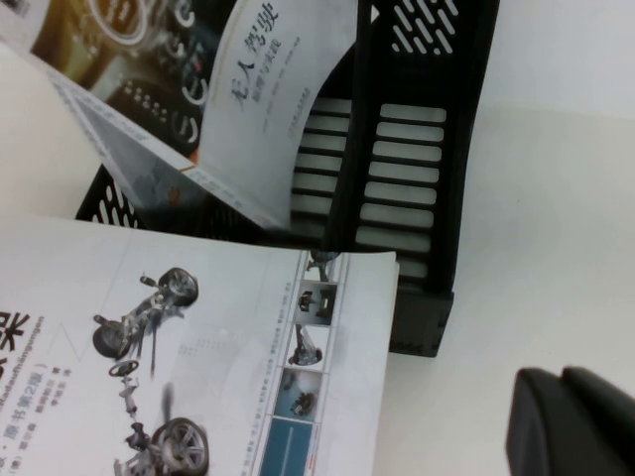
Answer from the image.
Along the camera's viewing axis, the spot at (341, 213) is 425 millimeters out.
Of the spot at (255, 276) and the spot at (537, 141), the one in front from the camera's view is the spot at (255, 276).
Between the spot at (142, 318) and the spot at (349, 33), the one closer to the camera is the spot at (142, 318).
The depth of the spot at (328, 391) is 305 millimeters.
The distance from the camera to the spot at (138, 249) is 360 millimeters.
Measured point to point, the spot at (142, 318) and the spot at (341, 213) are 159 millimeters apart.
